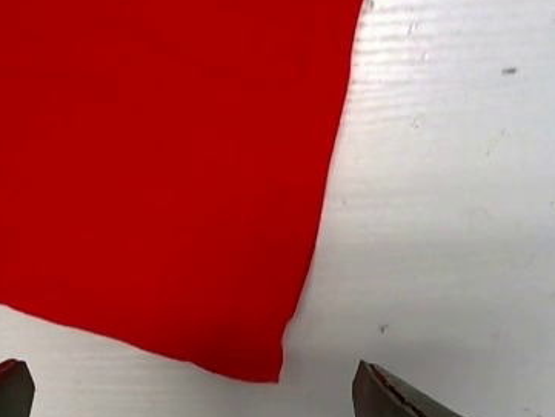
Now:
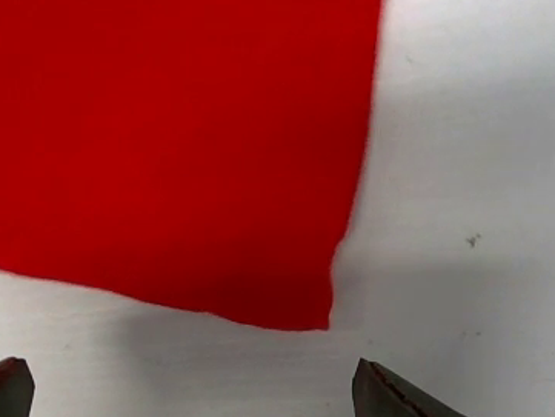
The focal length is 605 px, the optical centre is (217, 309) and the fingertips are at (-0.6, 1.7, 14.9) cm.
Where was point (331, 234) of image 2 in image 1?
[283, 311]
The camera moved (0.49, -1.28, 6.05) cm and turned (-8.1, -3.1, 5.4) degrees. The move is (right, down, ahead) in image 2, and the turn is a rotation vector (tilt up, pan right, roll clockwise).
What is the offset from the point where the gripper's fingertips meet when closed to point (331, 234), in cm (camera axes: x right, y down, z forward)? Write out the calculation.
Match in image 1: (283, 311)
Lens distortion: small
Without the rotation = (283, 311) rotated by (8.1, 3.1, -5.4) degrees = (313, 217)
Disparity in x = 313 - 331 = -18 px
Pixels from centre = 313 - 217 = 96 px
Depth = (focal length × move right - pixels from centre × move ahead) / disparity = (605 × 0.49 - 96 × 6.05) / (-18) = (296.45 - 580.8) / (-18) = -284.35 / (-18) = 15.8 cm
Right of the camera = (x - centre x) × depth / focal length = (331 - 217) × 15.8 / 605 = 3.0 cm
Down from the camera = (y - centre y) × depth / focal length = (234 - 309) × 15.8 / 605 = -2.0 cm
From the fingertips = (right, down, depth) - fingertips = (3.0, -2.0, 15.8) - (-0.6, 1.7, 14.9) = (3.6, -3.7, 0.9) cm
Between the fingers? no
